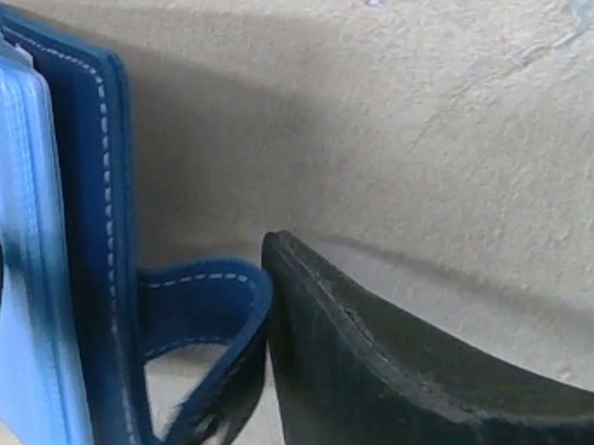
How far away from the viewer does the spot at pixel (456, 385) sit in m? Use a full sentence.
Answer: Along the camera's viewing axis, the spot at pixel (456, 385) is 0.081 m out.
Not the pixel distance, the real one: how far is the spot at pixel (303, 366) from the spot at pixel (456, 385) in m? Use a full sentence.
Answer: The spot at pixel (303, 366) and the spot at pixel (456, 385) sit about 0.039 m from each other.
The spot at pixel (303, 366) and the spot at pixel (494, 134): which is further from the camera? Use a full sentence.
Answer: Depth comparison of the spot at pixel (303, 366) and the spot at pixel (494, 134): the farther is the spot at pixel (494, 134).
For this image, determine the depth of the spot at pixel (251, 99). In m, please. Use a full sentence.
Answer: The depth at the spot at pixel (251, 99) is 0.156 m.
